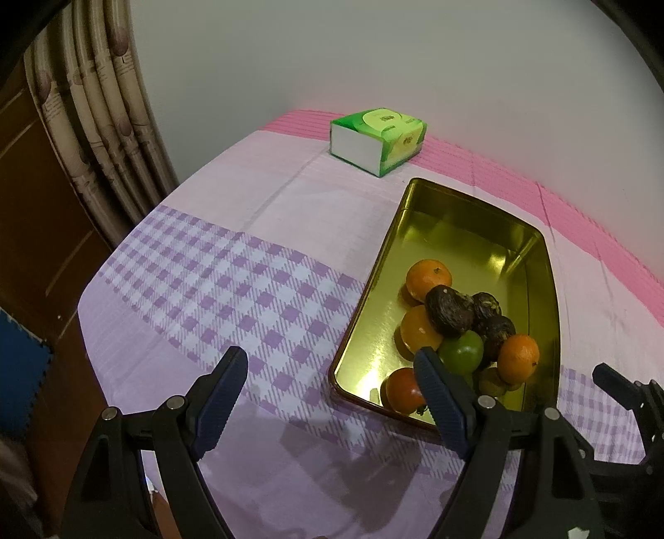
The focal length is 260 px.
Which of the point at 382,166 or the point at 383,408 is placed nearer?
the point at 383,408

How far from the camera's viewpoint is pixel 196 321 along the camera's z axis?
0.21 meters

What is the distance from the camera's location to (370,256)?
0.25m

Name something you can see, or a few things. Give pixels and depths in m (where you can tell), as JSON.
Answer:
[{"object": "patterned curtain", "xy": [99, 104]}, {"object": "green tissue box", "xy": [379, 139], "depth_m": 0.290}, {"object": "gold tin tray", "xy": [414, 216], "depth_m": 0.286}]

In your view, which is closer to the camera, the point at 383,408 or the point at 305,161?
the point at 383,408

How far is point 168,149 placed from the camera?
801mm

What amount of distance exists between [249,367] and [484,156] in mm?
537

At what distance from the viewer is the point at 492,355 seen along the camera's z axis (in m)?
0.17

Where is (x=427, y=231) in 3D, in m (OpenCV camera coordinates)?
(0.110, -0.057, 0.273)

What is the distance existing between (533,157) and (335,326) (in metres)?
0.50

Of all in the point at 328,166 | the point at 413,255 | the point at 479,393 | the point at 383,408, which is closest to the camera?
the point at 383,408

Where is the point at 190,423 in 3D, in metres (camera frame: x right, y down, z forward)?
(-0.043, 0.043, 0.061)

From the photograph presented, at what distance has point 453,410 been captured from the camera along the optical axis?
7.0 centimetres

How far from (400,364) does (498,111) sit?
47.6 centimetres

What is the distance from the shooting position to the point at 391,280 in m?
0.24

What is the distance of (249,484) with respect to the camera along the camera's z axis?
13.7 cm

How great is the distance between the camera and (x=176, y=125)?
67.9 cm

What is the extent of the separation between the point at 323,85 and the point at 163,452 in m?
0.61
